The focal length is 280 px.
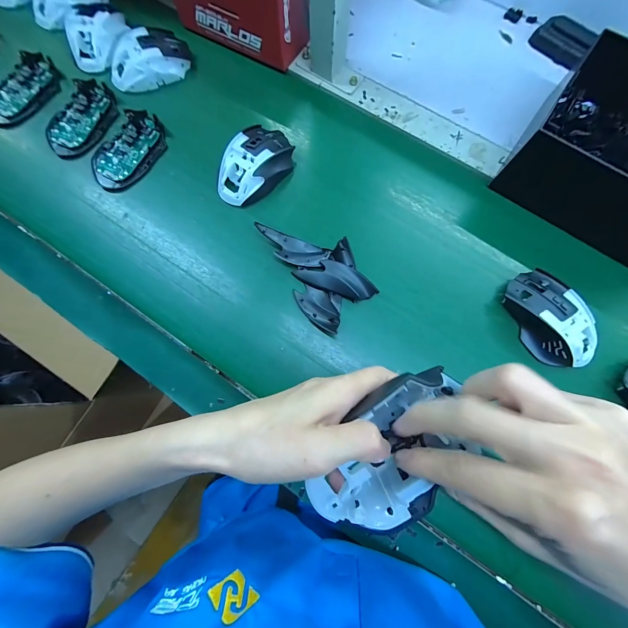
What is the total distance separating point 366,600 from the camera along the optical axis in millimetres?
198

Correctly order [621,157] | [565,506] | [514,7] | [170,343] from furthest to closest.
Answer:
1. [514,7]
2. [621,157]
3. [170,343]
4. [565,506]

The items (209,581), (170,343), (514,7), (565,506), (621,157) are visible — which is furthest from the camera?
(514,7)

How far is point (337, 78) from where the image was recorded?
0.404 meters

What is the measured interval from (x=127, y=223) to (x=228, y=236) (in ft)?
0.420

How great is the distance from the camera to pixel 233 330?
1.086ft

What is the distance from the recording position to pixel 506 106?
40.6 cm

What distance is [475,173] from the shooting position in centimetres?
37.7

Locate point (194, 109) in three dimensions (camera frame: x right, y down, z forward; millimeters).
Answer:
(-168, -289, 397)

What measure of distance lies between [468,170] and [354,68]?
0.221 metres

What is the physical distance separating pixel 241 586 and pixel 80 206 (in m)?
0.440

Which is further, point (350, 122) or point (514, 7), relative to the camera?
point (514, 7)

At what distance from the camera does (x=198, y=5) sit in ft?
1.276

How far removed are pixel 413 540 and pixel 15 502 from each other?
12.68 inches

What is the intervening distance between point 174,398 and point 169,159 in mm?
309

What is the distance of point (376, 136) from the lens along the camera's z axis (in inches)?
15.29

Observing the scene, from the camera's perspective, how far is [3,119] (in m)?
0.384

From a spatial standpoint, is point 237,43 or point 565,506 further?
point 237,43

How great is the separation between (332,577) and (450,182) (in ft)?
1.443

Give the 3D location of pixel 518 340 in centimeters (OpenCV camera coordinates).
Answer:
(23.5, 3.0, 32.4)

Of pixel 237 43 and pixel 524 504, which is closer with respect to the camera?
pixel 524 504

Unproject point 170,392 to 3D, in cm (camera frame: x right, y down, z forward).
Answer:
(-15.8, 8.7, 31.2)

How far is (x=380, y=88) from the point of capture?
408 mm
